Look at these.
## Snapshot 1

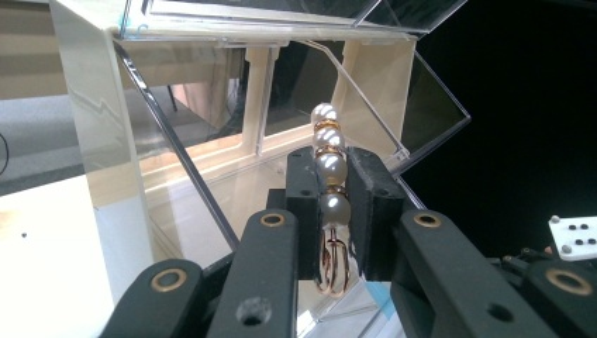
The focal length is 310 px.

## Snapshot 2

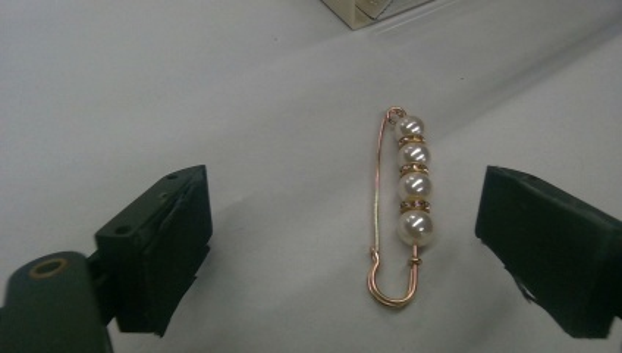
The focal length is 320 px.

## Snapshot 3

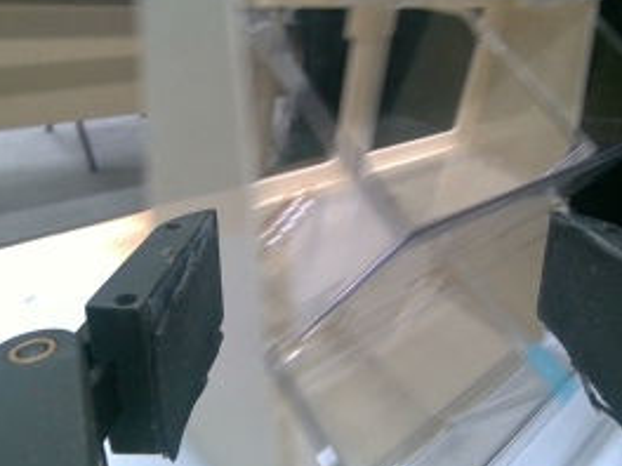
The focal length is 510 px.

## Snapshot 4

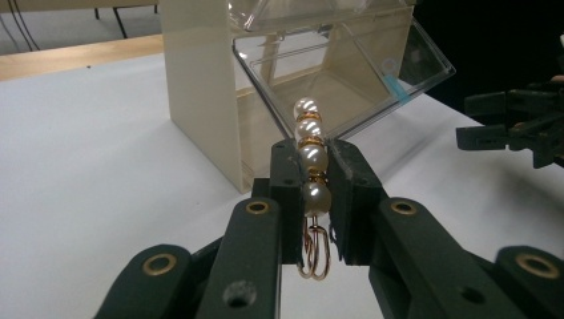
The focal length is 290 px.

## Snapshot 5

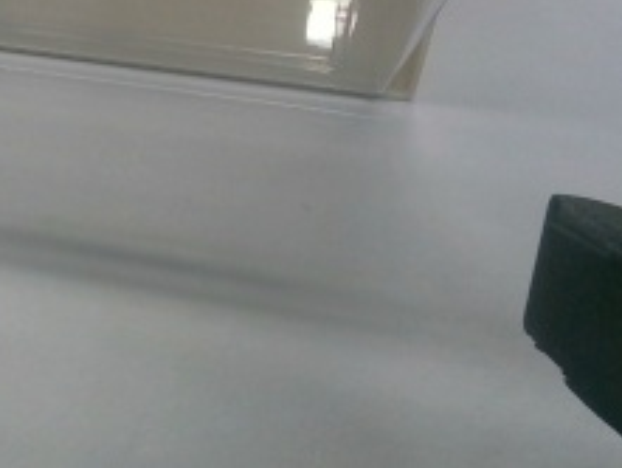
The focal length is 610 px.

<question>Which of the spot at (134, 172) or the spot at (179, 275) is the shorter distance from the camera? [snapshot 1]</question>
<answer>the spot at (179, 275)</answer>
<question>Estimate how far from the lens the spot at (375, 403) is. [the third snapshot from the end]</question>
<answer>about 21.5 cm</answer>
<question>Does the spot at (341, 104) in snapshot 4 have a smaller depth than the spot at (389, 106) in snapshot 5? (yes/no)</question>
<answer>no</answer>
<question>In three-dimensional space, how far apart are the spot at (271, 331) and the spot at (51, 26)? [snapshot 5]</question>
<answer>about 11.8 cm</answer>
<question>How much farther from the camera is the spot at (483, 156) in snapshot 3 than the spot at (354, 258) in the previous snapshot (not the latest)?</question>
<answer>29.3 cm</answer>
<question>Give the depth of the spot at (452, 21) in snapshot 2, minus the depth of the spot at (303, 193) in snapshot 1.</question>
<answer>9.4 cm</answer>
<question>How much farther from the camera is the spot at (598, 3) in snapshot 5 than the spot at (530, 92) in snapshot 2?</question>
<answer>7.5 cm</answer>
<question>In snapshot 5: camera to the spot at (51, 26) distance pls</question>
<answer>about 17.9 cm</answer>
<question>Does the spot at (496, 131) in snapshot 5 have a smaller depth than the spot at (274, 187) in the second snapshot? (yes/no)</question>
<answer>no</answer>
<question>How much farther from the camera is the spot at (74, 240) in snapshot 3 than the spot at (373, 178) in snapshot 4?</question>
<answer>39.3 cm</answer>
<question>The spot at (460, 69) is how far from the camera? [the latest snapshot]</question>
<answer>about 19.8 cm</answer>
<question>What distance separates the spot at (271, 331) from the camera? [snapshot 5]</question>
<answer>about 14.2 cm</answer>
